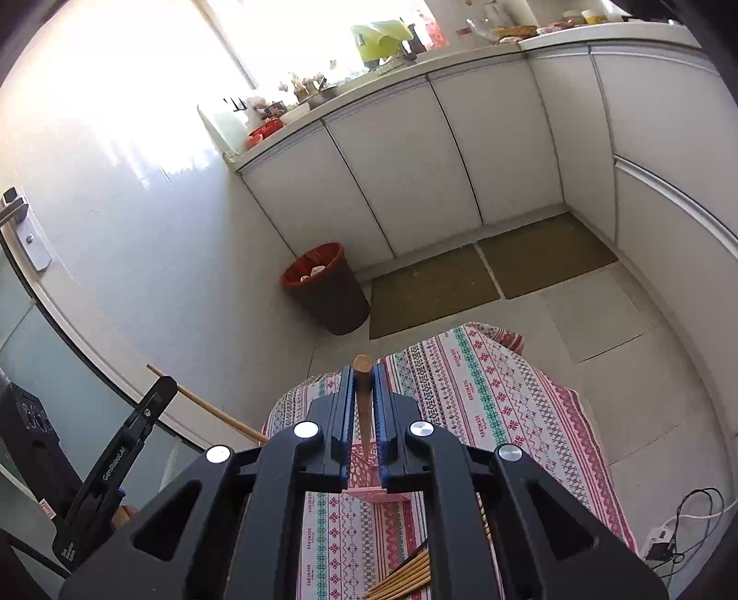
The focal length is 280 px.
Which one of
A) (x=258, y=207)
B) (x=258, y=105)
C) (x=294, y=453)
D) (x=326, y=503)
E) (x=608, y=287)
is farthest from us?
(x=258, y=105)

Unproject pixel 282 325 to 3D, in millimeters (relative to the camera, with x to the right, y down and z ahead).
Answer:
(-299, 75, 1019)

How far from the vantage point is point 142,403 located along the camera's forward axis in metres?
0.154

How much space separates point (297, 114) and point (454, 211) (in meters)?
0.800

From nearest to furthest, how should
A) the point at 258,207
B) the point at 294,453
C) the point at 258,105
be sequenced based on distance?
the point at 294,453 → the point at 258,207 → the point at 258,105

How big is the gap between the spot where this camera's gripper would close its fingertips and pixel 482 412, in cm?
36.6

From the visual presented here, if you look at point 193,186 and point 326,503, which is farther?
point 193,186

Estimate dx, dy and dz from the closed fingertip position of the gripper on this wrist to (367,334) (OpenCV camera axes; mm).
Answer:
(13, 76, 958)

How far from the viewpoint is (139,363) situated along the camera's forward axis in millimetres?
380

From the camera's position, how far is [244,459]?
0.219ft

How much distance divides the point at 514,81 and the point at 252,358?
1.316m

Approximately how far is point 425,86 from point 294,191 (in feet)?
2.120

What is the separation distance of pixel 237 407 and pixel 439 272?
90.6 centimetres

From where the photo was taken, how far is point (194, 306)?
67.4 centimetres

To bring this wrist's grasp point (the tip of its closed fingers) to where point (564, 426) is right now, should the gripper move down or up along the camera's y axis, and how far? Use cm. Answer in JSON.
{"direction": "down", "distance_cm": 14.4}

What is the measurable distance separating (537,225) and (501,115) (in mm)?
517

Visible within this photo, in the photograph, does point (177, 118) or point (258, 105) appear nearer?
point (177, 118)

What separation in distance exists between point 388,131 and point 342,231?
18.00 inches

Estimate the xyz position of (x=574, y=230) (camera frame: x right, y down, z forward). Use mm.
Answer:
(882, -314, 923)

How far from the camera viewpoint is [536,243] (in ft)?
3.248

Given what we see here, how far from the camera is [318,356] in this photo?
1.124 m

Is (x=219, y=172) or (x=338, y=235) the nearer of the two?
(x=219, y=172)

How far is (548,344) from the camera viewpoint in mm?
688

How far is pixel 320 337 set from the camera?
120.6 cm

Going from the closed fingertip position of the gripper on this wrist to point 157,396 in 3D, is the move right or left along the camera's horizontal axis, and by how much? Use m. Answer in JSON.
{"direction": "left", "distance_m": 0.158}

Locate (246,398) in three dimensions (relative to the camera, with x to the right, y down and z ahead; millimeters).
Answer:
(-342, 271, 747)

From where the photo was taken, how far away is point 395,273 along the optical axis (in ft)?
4.239
